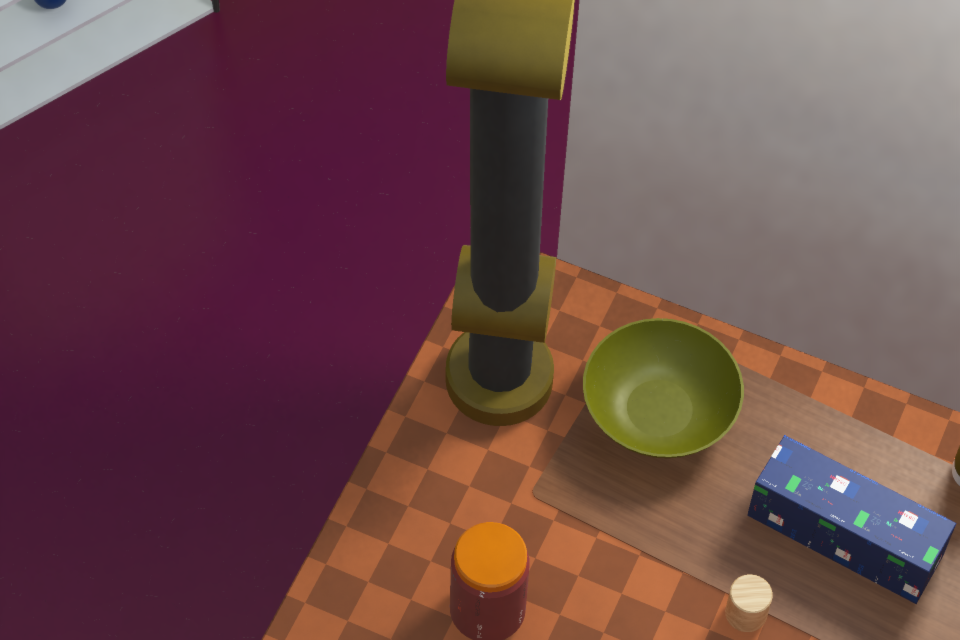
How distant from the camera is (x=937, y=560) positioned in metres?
2.53

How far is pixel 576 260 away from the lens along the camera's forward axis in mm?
3328

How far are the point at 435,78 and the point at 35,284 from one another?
73.7 centimetres

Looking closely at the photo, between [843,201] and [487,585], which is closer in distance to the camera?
[487,585]

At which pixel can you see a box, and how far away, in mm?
(850, 519), 2525 mm

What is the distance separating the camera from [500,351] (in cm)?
257.7

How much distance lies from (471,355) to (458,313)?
0.12 meters

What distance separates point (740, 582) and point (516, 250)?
43.4 centimetres

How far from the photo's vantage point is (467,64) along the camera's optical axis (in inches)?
80.64

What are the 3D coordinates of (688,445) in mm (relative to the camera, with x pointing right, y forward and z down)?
(226, 2639, 136)

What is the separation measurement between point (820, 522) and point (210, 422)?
1.32m

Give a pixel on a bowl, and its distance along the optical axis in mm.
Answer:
(663, 388), 2689 mm

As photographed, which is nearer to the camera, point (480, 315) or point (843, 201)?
point (480, 315)

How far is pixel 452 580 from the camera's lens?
96.81 inches

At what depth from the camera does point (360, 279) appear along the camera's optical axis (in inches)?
148.22

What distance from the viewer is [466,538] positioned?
2.44 m

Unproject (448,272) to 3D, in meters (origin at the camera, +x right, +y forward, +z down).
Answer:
(-0.049, 3.775, -0.074)

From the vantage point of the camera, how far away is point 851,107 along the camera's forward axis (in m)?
2.83

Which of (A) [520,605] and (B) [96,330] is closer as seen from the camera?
(A) [520,605]
